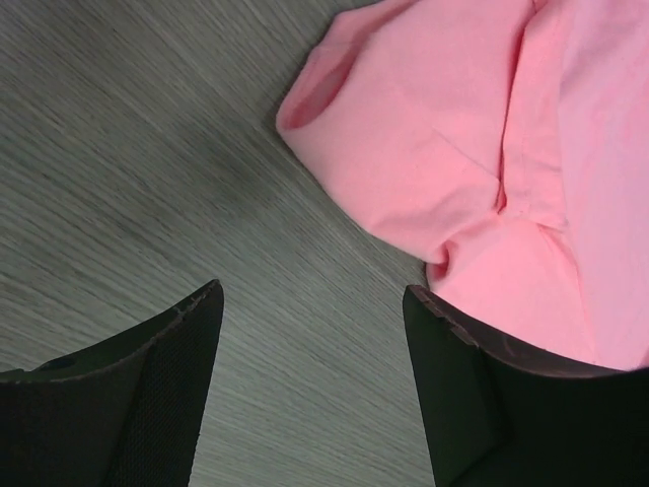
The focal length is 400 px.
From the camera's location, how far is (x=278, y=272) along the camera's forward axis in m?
0.21

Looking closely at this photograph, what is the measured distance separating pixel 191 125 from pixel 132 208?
43 millimetres

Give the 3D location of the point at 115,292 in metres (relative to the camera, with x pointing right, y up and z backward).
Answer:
(-0.091, -0.020, -0.171)

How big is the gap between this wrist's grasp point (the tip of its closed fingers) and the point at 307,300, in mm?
71

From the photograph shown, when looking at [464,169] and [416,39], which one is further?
[464,169]

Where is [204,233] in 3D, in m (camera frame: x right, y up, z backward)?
(-0.056, 0.005, -0.183)

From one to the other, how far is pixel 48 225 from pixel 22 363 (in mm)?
58

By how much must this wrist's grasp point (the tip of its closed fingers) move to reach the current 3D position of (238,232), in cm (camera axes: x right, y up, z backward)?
(-3.8, 2.4, -4.2)

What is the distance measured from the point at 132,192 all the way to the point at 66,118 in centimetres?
3.5

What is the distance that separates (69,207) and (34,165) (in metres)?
0.02

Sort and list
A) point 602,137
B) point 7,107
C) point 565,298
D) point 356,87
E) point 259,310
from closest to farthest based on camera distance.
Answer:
point 7,107
point 356,87
point 259,310
point 602,137
point 565,298

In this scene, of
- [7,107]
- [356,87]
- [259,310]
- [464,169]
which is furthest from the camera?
[464,169]

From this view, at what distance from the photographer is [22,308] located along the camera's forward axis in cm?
15.6

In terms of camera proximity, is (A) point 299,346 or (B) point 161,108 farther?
(A) point 299,346

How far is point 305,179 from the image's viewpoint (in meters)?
0.20

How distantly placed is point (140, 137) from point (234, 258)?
0.07m

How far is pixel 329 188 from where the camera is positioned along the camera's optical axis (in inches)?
7.72

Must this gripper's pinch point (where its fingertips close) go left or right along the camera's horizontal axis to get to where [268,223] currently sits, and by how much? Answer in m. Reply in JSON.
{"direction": "left", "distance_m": 0.025}

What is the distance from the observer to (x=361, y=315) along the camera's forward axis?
0.24 m

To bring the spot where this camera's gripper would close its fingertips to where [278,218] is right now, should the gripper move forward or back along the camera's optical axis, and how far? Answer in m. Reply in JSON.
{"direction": "forward", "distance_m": 0.050}

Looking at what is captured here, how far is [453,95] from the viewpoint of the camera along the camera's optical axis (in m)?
0.21

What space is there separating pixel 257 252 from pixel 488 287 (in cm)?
18.1

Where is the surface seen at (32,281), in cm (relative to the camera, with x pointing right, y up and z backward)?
(-11.6, -1.4, -15.5)

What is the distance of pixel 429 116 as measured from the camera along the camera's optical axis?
20.5cm

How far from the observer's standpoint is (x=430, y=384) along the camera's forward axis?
11.6 cm

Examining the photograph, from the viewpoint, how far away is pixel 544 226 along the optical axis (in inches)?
11.82

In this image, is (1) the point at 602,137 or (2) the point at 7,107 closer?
(2) the point at 7,107
